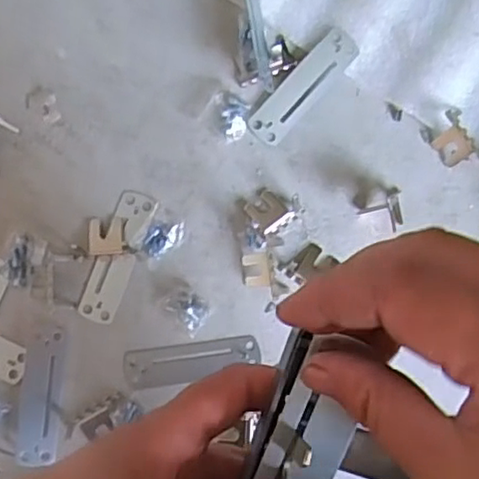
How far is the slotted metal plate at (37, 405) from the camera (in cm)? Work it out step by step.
Edge pixels: (45, 332), (35, 467)
True span ~ 9.5 cm
Span in the image = sqrt((45 - 35)**2 + (467 - 332)**2) = 135 px
Focal length ~ 630 px
Depth = focal length * true span / span in the image = 630 * 9.5 / 135 = 44.3 cm
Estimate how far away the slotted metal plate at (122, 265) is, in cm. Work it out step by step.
Edge pixels: (133, 191), (83, 317)
True span ~ 9.7 cm
Span in the image = sqrt((133 - 83)**2 + (317 - 191)**2) = 136 px
Depth = focal length * true span / span in the image = 630 * 9.7 / 136 = 44.9 cm
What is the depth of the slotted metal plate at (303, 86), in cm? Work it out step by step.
Edge pixels: (350, 37), (257, 138)
True span ~ 9.9 cm
Span in the image = sqrt((350 - 257)**2 + (138 - 37)**2) = 137 px
Depth = focal length * true span / span in the image = 630 * 9.9 / 137 = 45.5 cm
